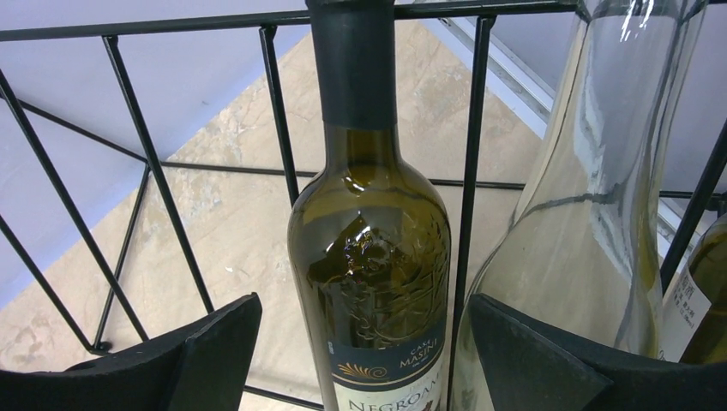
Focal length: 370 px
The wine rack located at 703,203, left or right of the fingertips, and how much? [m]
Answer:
From here, 0.127 meters right.
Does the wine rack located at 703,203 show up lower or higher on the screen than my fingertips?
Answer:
The wine rack located at 703,203 is higher in the picture.
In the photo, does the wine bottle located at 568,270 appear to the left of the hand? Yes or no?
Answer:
no
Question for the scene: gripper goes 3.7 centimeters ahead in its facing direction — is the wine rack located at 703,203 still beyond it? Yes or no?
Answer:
no
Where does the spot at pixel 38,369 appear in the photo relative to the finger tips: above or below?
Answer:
The spot at pixel 38,369 appears below the finger tips in the photo.
